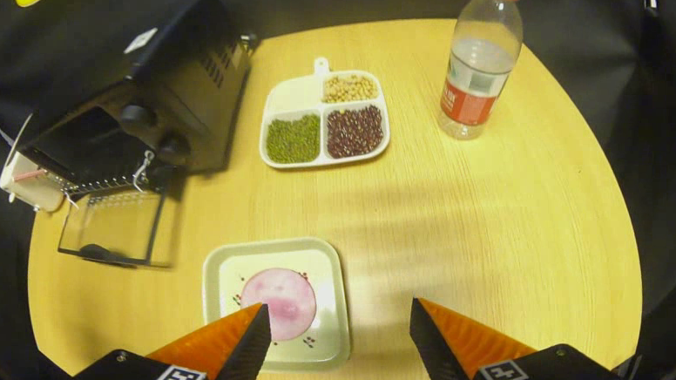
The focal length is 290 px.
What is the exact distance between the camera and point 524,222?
0.788 feet

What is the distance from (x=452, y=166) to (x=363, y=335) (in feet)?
0.691

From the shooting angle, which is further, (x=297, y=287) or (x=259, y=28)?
(x=259, y=28)

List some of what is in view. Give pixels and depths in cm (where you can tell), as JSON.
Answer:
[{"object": "table", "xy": [472, 220], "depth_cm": 25.1}, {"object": "pink round slice", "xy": [280, 301], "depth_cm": 24.5}, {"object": "electric oven", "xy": [140, 108], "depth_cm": 19.5}, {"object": "square plate", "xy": [332, 308], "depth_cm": 23.7}, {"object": "water bottle", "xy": [480, 59]}]

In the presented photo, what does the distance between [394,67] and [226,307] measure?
411mm

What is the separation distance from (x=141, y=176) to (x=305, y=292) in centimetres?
24.5

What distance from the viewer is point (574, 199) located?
23.9 cm

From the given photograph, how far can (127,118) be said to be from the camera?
191 millimetres

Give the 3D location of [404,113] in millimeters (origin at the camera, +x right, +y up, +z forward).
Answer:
(81, 105, 322)

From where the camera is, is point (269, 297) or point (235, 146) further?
point (235, 146)

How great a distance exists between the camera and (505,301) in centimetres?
21.0

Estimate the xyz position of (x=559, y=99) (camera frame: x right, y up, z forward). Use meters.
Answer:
(0.340, 0.157, 0.306)

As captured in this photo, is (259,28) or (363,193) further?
(259,28)

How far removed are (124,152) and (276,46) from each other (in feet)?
1.115

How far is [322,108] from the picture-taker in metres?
0.324

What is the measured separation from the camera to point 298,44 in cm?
43.8

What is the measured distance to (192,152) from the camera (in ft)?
0.920

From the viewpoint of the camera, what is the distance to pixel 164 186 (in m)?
0.295
